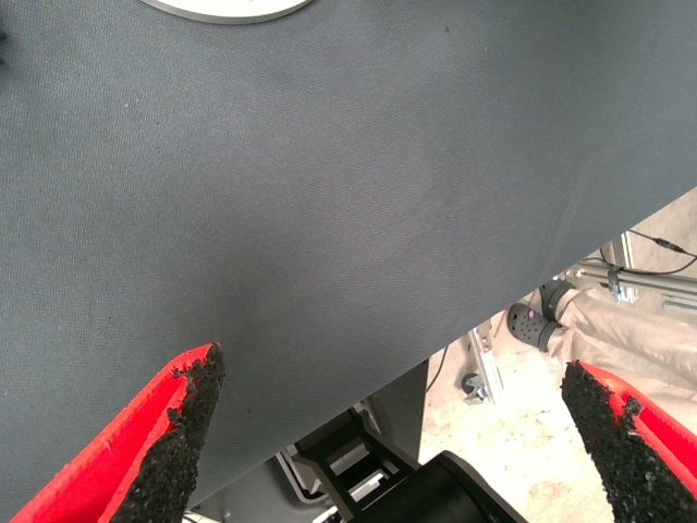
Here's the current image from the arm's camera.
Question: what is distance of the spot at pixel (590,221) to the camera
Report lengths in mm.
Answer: 257 millimeters

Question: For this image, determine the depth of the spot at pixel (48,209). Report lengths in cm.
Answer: 14.2 centimeters

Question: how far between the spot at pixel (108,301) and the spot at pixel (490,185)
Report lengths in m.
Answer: 0.183 meters

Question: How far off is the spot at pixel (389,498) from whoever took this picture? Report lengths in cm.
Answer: 46.4 centimeters

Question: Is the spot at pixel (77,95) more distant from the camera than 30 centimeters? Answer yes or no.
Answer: No

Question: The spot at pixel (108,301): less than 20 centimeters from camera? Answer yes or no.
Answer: Yes

